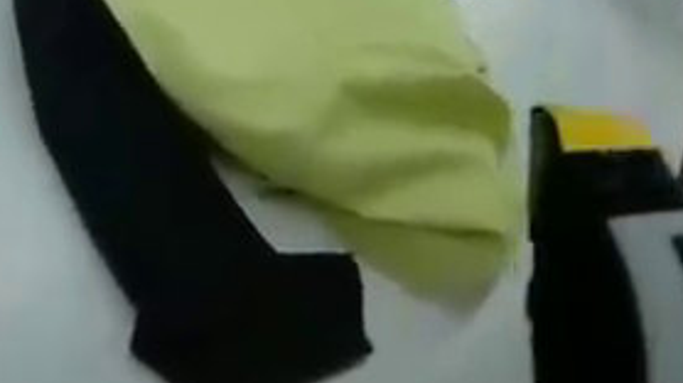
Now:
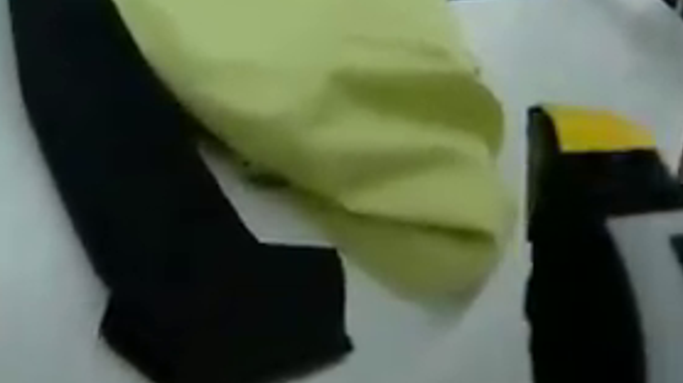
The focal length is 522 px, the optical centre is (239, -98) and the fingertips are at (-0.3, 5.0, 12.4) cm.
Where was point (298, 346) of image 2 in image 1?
[319, 351]
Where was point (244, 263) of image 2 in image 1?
[263, 274]
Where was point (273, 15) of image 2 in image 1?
[279, 26]
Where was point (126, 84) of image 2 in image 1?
[136, 102]
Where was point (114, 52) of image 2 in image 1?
[121, 71]
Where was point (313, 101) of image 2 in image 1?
[323, 112]
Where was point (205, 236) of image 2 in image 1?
[223, 249]
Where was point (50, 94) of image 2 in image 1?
[60, 112]
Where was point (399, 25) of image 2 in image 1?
[403, 28]
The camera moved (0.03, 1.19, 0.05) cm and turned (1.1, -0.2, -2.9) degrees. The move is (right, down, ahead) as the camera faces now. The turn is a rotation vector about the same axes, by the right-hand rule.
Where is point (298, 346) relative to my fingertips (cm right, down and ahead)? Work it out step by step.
Same point in image 1: (319, 351)
Lens distortion: too large to triangulate
Estimated depth: about 13.2 cm
Right of the camera: about 2.1 cm
Down from the camera: about 15.6 cm
Offset = (right, down, depth) - fingertips = (2.1, 15.6, 13.2) - (-0.3, 5.0, 12.4) = (2.4, 10.6, 0.8) cm
Would the fingertips close on that exact spot? no
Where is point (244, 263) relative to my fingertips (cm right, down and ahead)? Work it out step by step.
Same point in image 1: (263, 274)
Lens distortion: too large to triangulate
Estimated depth: about 16.1 cm
Right of the camera: about 0.2 cm
Down from the camera: about 13.5 cm
Offset = (right, down, depth) - fingertips = (0.2, 13.5, 16.1) - (-0.3, 5.0, 12.4) = (0.5, 8.5, 3.7) cm
Would the fingertips close on that exact spot? no
